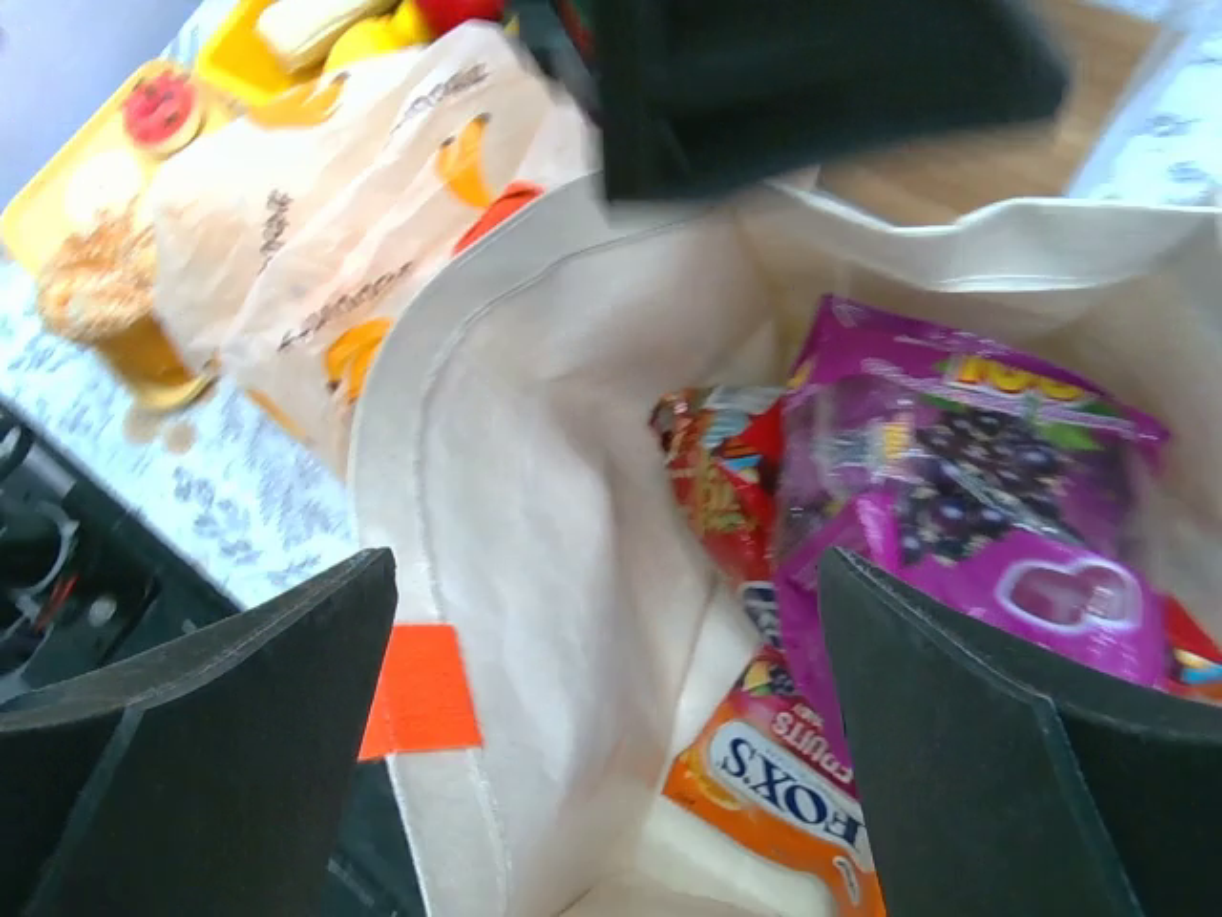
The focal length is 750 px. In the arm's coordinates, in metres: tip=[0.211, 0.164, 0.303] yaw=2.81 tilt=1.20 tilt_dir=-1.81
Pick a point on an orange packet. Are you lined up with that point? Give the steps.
Orange packet: at (757, 774)
Where the gripper would land if lowered straight down: (735, 660)
Gap right in the picture ≈ 0.009 m
Gap up in the picture ≈ -0.058 m
Picture right, in the arm's axes = (cos(yaw), sin(yaw)) = (cos(2.81), sin(2.81)) = (-0.946, 0.326)
Picture up, in the arm's axes = (-sin(yaw), cos(yaw)) = (-0.326, -0.946)
Move = gap right × picture right + gap up × picture up = 0.009 × (-0.946, 0.326) + (-0.058) × (-0.326, -0.946) = (0.010, 0.058) m
New position = tip + move = (0.211, 0.164) + (0.010, 0.058) = (0.221, 0.222) m
Distance to move = √(0.010² + 0.058²) = 0.059 m
Lined up (within 0.02 m)? 0.059 ≥ 0.02, so no
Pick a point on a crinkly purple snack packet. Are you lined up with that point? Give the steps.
Crinkly purple snack packet: at (957, 459)
Where the gripper would land if lowered straight down: (735, 660)
Gap right in the picture ≈ 0.094 m
Gap up in the picture ≈ 0.053 m
Picture right, in the arm's axes = (cos(yaw), sin(yaw)) = (cos(2.81), sin(2.81)) = (-0.946, 0.326)
Picture up, in the arm's axes = (-sin(yaw), cos(yaw)) = (-0.326, -0.946)
Move = gap right × picture right + gap up × picture up = 0.094 × (-0.946, 0.326) + 0.053 × (-0.326, -0.946) = (-0.106, -0.019) m
New position = tip + move = (0.211, 0.164) + (-0.106, -0.019) = (0.105, 0.145) m
Distance to move = √((-0.106)² + (-0.019)²) = 0.108 m
Lined up (within 0.02 m)? 0.108 ≥ 0.02, so no
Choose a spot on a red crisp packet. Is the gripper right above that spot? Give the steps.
Red crisp packet: at (718, 434)
Where the gripper would land if lowered straight down: (735, 660)
Gap right in the picture ≈ 0.006 m (measured parallel to the ground, though from here the point appears left of the landing spot)
Gap up in the picture ≈ 0.098 m
Picture right, in the arm's axes = (cos(yaw), sin(yaw)) = (cos(2.81), sin(2.81)) = (-0.946, 0.326)
Picture up, in the arm's axes = (-sin(yaw), cos(yaw)) = (-0.326, -0.946)
Move = gap right × picture right + gap up × picture up = 0.006 × (-0.946, 0.326) + 0.098 × (-0.326, -0.946) = (-0.038, -0.091) m
New position = tip + move = (0.211, 0.164) + (-0.038, -0.091) = (0.173, 0.073) m
Distance to move = √((-0.038)² + (-0.091)²) = 0.099 m
Lined up (within 0.02 m)? 0.099 ≥ 0.02, so no
